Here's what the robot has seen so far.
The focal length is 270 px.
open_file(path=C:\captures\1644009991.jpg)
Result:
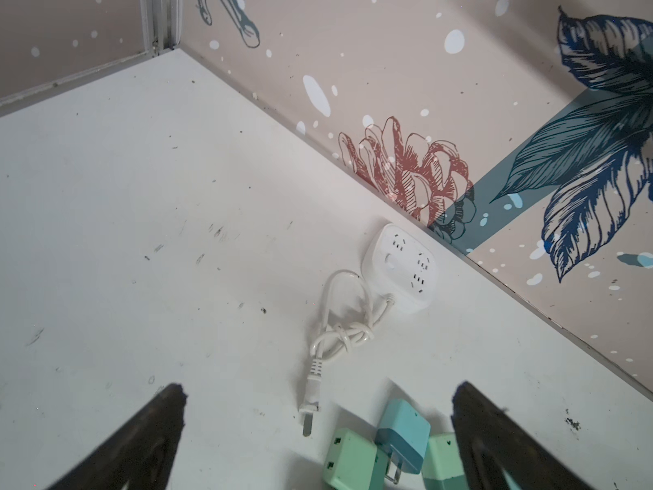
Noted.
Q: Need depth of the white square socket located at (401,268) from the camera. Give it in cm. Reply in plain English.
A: 36.2 cm from the camera.
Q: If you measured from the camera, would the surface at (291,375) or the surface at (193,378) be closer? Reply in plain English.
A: The surface at (193,378), it seems.
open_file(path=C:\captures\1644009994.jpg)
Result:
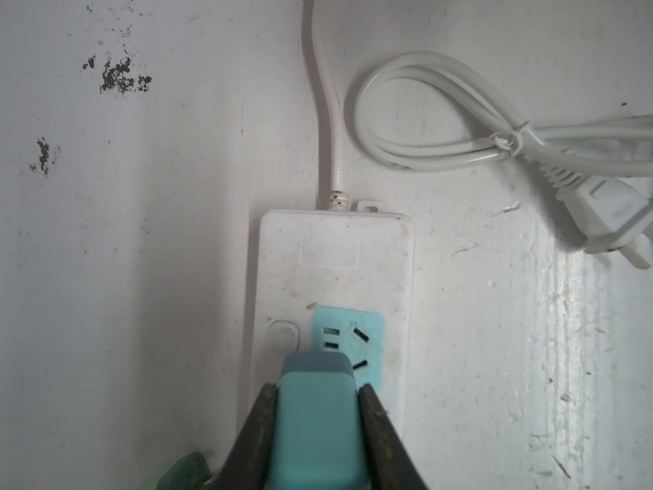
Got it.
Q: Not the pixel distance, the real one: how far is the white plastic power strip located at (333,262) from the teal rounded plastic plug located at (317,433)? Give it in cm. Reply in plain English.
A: I get 7.2 cm.
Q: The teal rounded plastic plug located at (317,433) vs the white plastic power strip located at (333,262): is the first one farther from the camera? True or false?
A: False.
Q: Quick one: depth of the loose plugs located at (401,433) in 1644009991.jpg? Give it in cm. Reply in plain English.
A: Close to 26.6 cm.
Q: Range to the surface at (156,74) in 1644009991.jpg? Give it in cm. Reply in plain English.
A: About 37.5 cm from the camera.
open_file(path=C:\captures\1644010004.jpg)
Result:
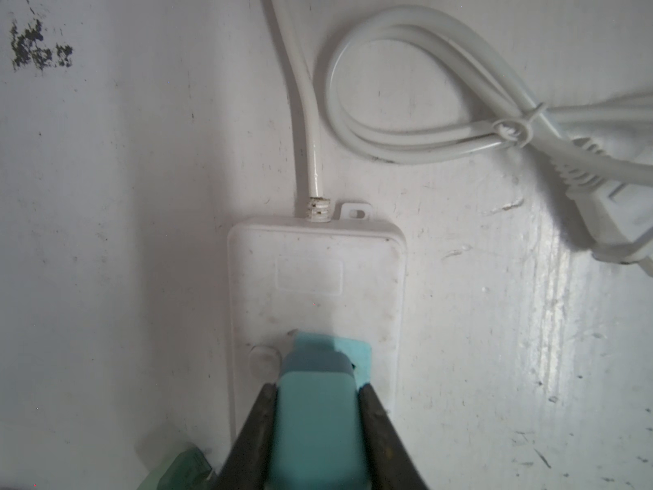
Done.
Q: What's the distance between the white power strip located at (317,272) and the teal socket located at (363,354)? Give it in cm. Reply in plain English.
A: My estimate is 3.8 cm.
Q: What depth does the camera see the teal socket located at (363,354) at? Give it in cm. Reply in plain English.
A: Somewhere near 11.9 cm.
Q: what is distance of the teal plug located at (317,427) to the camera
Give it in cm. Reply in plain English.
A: I'd estimate 7.8 cm.
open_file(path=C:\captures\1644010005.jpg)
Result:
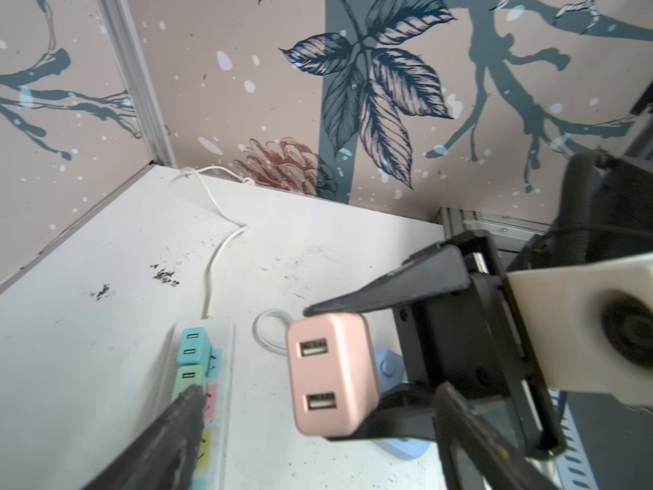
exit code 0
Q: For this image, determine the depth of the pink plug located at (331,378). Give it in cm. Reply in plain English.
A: I'd say 10.5 cm.
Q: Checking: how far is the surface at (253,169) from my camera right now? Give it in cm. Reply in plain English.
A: Depth: 69.6 cm.
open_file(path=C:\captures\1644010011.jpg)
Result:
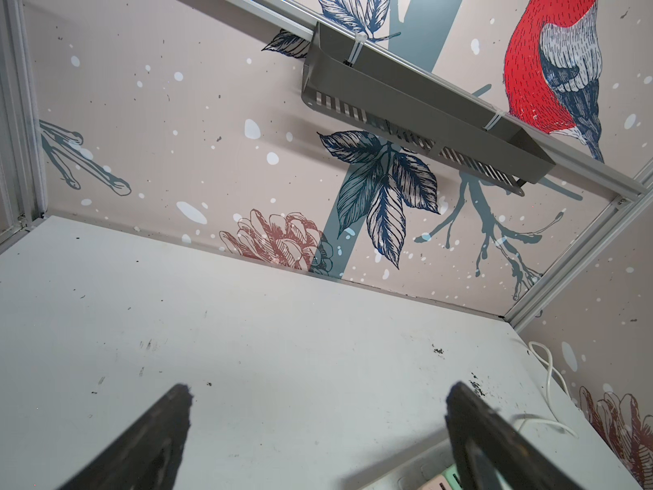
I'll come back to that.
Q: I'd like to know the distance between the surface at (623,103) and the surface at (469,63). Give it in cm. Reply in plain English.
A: Best guess: 34.6 cm.
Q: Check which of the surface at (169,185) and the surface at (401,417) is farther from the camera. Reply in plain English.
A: the surface at (169,185)
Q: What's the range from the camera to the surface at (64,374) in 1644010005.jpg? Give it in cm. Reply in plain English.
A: It's roughly 34.5 cm from the lens.
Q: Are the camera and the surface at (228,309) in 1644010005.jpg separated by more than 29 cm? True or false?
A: True.
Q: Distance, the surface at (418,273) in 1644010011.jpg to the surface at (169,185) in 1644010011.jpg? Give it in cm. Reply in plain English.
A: I get 61.6 cm.
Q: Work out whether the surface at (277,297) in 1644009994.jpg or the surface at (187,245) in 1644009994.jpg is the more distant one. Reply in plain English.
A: Looks like the surface at (187,245) in 1644009994.jpg.
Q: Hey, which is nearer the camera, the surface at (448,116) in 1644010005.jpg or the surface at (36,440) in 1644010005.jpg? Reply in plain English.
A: That's the surface at (36,440) in 1644010005.jpg.
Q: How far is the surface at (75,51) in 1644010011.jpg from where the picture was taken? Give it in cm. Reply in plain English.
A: Its depth is about 39.6 cm.
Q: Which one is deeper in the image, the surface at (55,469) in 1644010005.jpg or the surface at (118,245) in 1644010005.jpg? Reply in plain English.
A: The surface at (118,245) in 1644010005.jpg lies farther out.
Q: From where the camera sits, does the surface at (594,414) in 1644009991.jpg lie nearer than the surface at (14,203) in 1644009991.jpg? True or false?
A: False.
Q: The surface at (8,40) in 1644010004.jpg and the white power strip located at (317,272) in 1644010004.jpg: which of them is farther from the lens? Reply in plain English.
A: Probably the surface at (8,40) in 1644010004.jpg.
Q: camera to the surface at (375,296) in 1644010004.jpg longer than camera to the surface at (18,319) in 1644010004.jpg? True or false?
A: False.
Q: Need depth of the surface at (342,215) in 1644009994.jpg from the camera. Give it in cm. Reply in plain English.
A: Approximately 13.5 cm.
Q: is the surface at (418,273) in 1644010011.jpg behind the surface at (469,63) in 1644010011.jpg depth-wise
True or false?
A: True.
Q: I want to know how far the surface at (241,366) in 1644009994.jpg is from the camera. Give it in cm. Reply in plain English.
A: Somewhere near 17.6 cm.
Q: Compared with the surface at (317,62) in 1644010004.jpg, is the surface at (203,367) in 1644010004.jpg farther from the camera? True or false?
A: True.
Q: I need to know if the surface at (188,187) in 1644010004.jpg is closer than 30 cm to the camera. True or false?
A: True.
